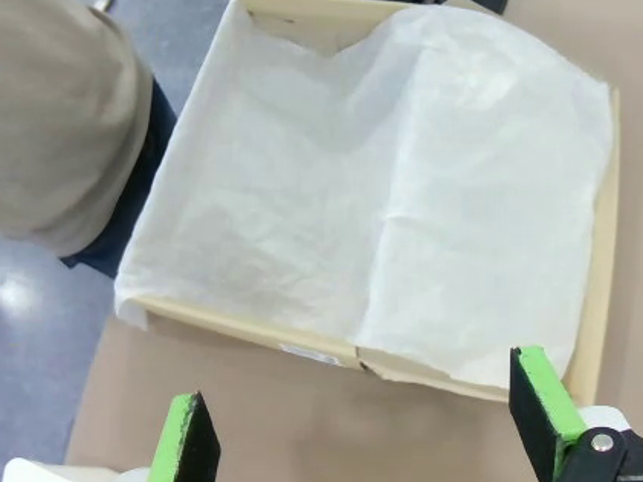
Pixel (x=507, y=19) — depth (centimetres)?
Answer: 59.9 centimetres
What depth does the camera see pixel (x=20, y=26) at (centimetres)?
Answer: 44.8 centimetres
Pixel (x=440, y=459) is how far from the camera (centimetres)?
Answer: 46.4 centimetres
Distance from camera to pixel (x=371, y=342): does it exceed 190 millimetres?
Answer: Yes
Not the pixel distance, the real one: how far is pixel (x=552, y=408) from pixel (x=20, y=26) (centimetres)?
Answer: 53.7 centimetres
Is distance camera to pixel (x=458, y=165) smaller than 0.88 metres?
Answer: Yes
